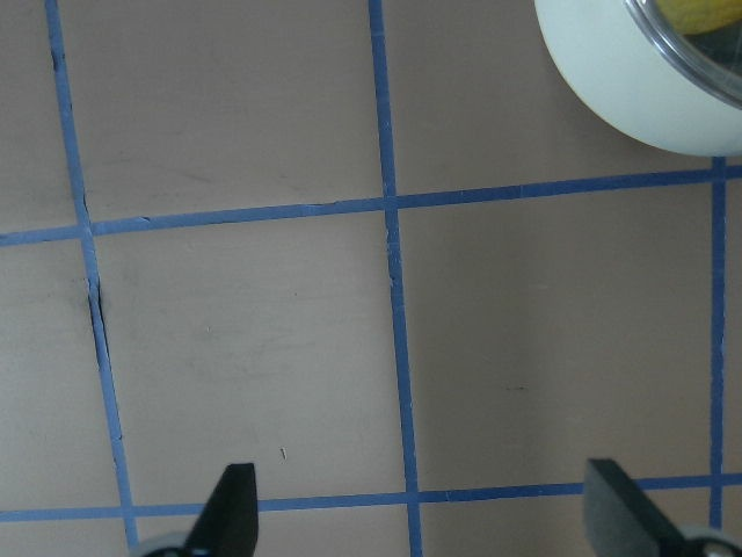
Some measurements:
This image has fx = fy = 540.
[request] Relative to the claw's center line in the wrist camera, how far up or down is the lid near x=712, y=28? Roughly is fine.
[reply] 8 inches up.
[request] left or right to line up w/ the lid near x=712, y=28?
[reply] Going by the photo, right.
[request] In the direction the gripper is pointing, how far off is the lid near x=712, y=28? Roughly is fine.
[reply] Roughly 7 inches ahead of the tips.
